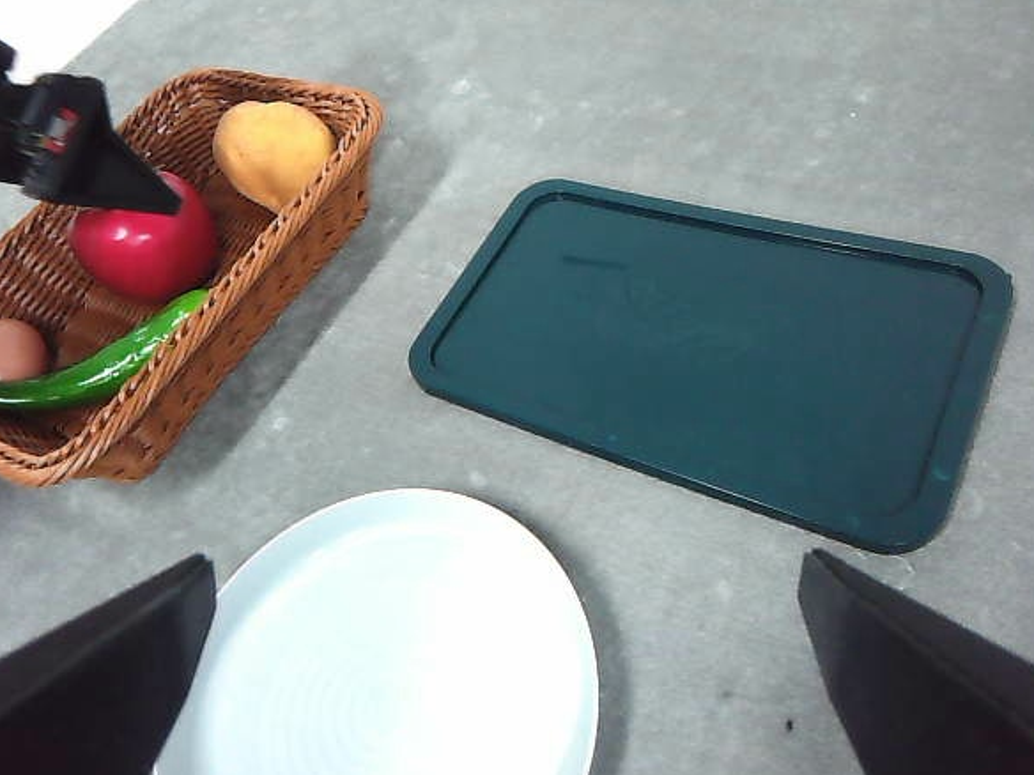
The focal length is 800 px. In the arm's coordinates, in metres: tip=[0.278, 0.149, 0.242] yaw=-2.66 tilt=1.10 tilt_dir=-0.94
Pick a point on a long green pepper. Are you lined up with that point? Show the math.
Long green pepper: at (87, 372)
Spot straight below the gripper: below the picture
Offset right in the picture ≈ -0.283 m
Offset up in the picture ≈ 0.235 m
Picture right, in the arm's axes = (cos(yaw), sin(yaw)) = (cos(-2.66), sin(-2.66)) = (-0.886, -0.463)
Picture up, in the arm's axes = (-sin(yaw), cos(yaw)) = (0.463, -0.886)
Move = offset right · picture right + offset up · picture up = -0.283 · (-0.886, -0.463) + 0.235 · (0.463, -0.886) = (0.360, -0.077) m
Goal = tip + move = (0.278, 0.149) + (0.360, -0.077) = (0.638, 0.072) m
Length of the move = √(0.360² + (-0.077)²) = 0.368 m
Lined up (within 0.02 m)? 0.368 ≥ 0.02, so no
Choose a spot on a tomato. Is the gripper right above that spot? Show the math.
Tomato: at (144, 248)
Spot straight below the gripper: below the picture
Offset right in the picture ≈ -0.256 m
Offset up in the picture ≈ 0.305 m
Picture right, in the arm's axes = (cos(yaw), sin(yaw)) = (cos(-2.66), sin(-2.66)) = (-0.886, -0.463)
Picture up, in the arm's axes = (-sin(yaw), cos(yaw)) = (0.463, -0.886)
Move = offset right · picture right + offset up · picture up = -0.256 · (-0.886, -0.463) + 0.305 · (0.463, -0.886) = (0.368, -0.152) m
Goal = tip + move = (0.278, 0.149) + (0.368, -0.152) = (0.646, -0.003) m
Length of the move = √(0.368² + (-0.152)²) = 0.398 m
Lined up (within 0.02 m)? 0.398 ≥ 0.02, so no
